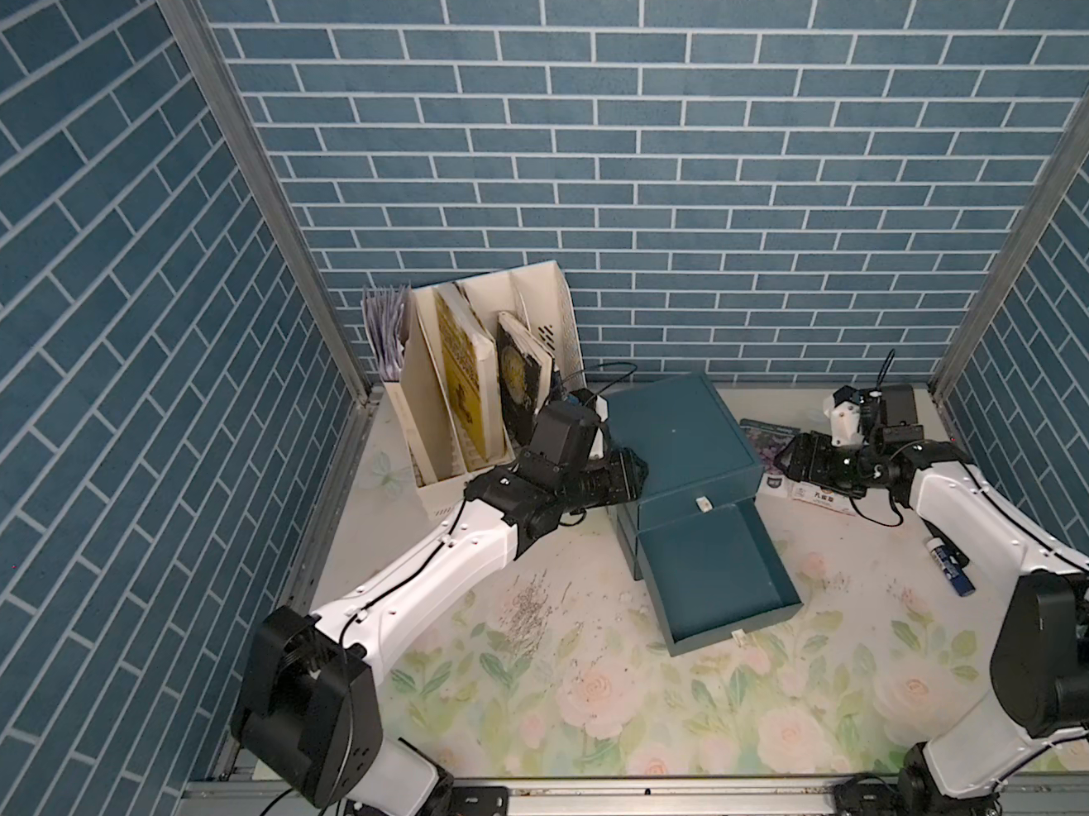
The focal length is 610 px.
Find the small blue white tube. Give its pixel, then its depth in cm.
(952, 568), 96.4 cm
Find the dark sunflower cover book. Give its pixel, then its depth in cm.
(525, 364), 100.3 cm
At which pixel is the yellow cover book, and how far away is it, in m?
(475, 379), 0.957 m
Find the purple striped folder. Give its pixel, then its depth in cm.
(386, 307), 92.5 cm
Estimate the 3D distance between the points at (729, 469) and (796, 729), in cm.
36.6
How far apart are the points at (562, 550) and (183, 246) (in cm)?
66.5
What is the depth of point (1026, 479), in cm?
102.1
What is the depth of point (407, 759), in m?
0.59
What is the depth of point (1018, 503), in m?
1.04
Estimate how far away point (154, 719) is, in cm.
71.9
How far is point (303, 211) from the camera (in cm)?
97.6
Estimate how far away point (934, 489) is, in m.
0.62
